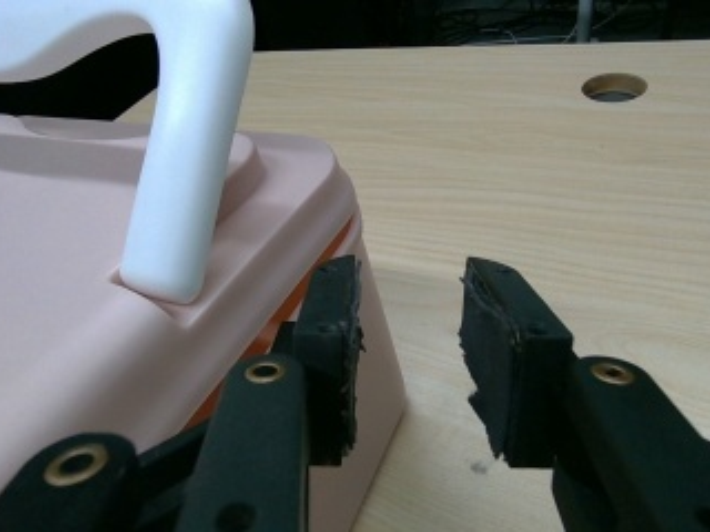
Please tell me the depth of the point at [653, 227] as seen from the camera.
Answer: 28 cm.
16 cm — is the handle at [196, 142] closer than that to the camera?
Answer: Yes.
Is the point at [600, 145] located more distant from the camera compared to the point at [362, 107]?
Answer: No.
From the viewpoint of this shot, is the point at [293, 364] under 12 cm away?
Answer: Yes.
